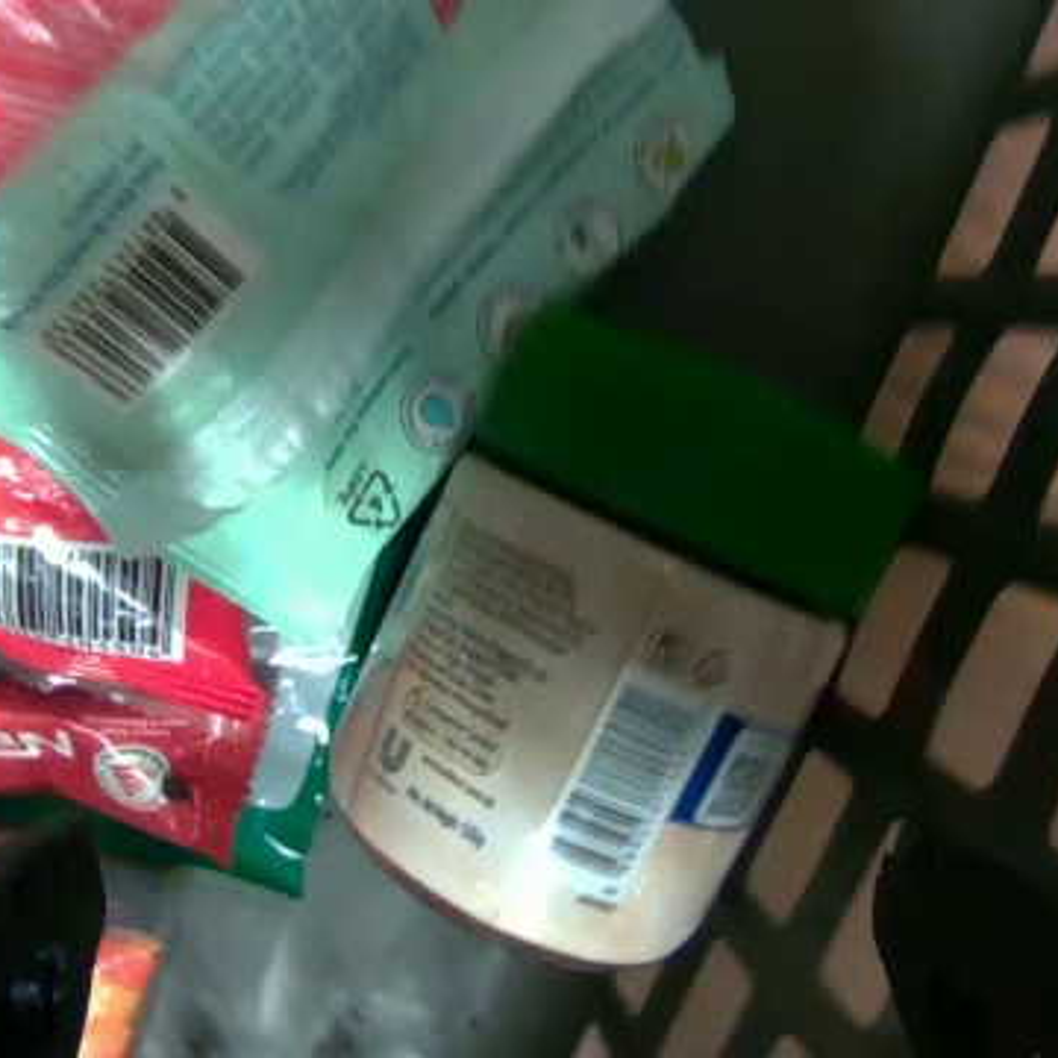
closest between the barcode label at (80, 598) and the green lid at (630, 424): The green lid
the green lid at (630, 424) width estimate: 2.6 cm
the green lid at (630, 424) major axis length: 6.2 cm
